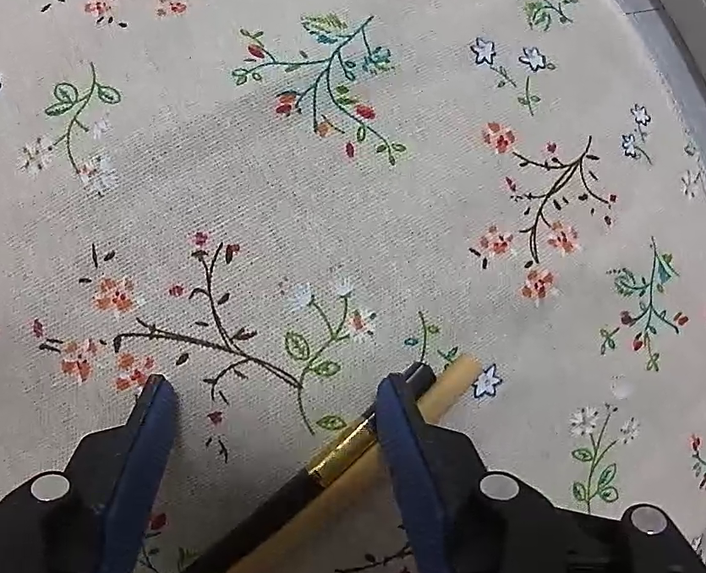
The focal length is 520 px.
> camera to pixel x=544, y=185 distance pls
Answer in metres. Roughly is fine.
0.15
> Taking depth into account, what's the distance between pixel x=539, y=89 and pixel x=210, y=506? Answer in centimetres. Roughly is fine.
16
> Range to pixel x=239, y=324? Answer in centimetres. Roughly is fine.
13
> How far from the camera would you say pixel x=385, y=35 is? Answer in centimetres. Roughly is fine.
14
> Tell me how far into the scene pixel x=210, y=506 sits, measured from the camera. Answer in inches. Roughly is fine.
5
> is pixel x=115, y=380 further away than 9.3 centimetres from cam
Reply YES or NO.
YES
